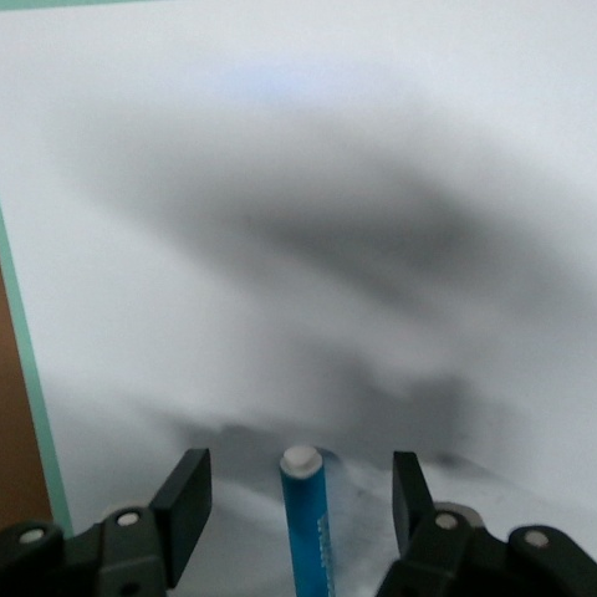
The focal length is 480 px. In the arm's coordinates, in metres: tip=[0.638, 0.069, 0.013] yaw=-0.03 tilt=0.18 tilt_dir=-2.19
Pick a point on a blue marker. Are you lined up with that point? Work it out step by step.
Blue marker: at (305, 529)
Going straight down, the gripper lands at: (306, 468)
Gap right in the picture ≈ 0.000 m
Gap up in the picture ≈ -0.023 m
Picture right, in the arm's axes = (cos(yaw), sin(yaw)) = (cos(-0.03), sin(-0.03)) = (1.000, -0.030)
Picture up, in the arm's axes = (-sin(yaw), cos(yaw)) = (0.030, 1.000)
Move = gap right × picture right + gap up × picture up = 0.000 × (1.000, -0.030) + (-0.023) × (0.030, 1.000) = (-0.001, -0.023) m
Target = tip + move = (0.638, 0.069) + (-0.001, -0.023) = (0.637, 0.046) m
Distance to move = √((-0.001)² + (-0.023)²) = 0.023 m
Lined up (within 0.02 m)? 0.023 ≥ 0.02, so no
